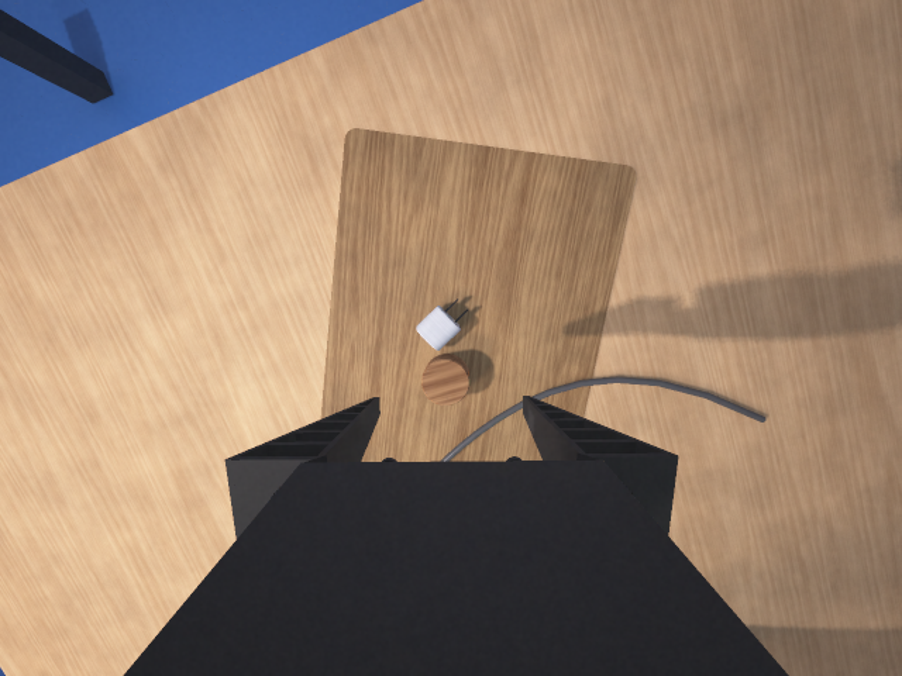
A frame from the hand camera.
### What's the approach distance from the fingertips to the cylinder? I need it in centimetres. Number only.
10.8

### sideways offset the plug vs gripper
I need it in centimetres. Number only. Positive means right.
-1.0

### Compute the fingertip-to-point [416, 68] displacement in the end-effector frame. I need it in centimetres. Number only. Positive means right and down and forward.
[-2.9, -24.2, +14.3]

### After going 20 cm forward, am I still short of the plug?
no

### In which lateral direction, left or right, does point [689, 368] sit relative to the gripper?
right

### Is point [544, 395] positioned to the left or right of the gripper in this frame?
right

